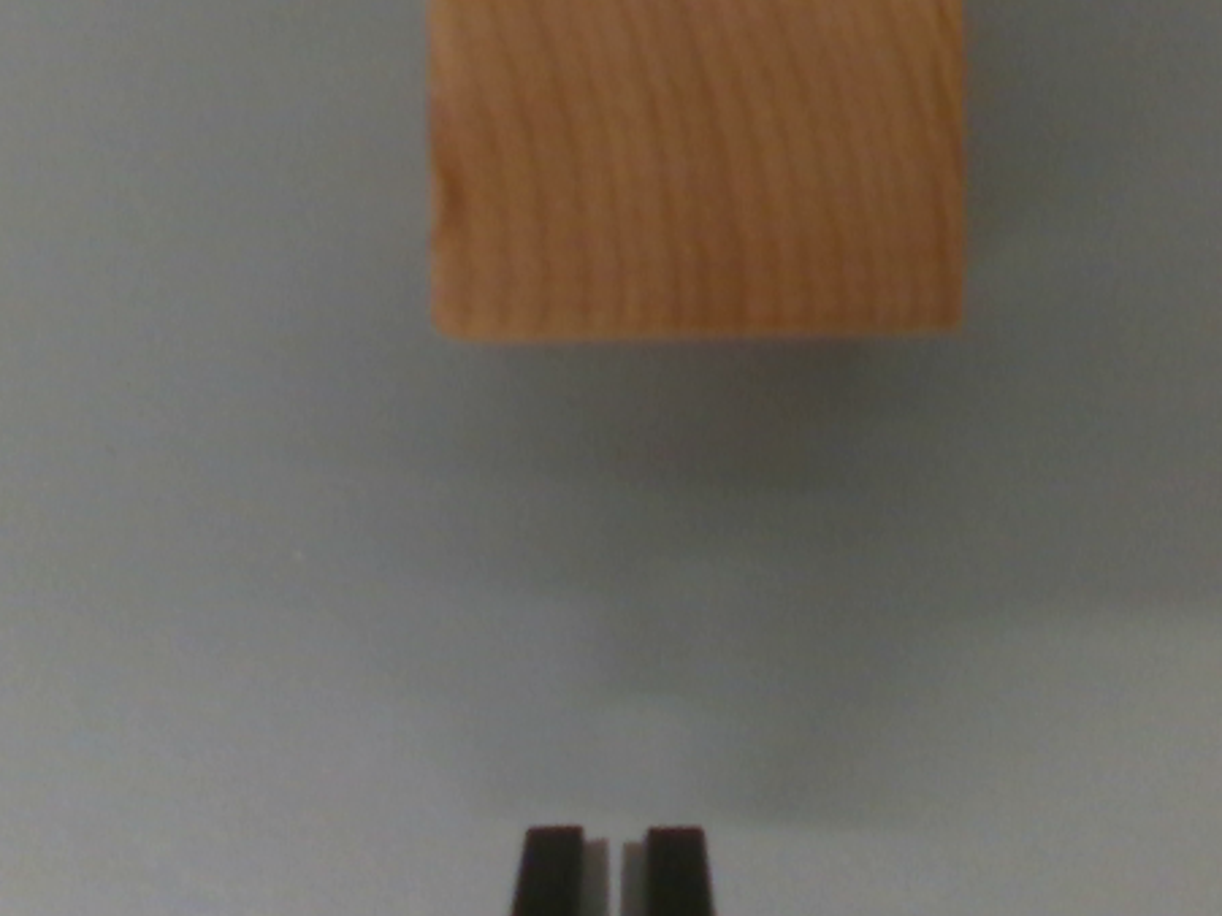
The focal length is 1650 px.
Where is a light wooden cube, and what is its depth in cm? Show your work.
Pixel: (692, 69)
Edge pixels: (428, 77), (964, 68)
Size in the image = √((964 − 428)² + (77 − 68)²) = 536 px
Real size ≈ 4.3 cm
Distance = focal length × real size ÷ size in the image = 1650 × 4.3 ÷ 536 = 13.2 cm
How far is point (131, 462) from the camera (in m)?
0.178
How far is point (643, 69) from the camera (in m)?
0.134
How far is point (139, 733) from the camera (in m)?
0.178
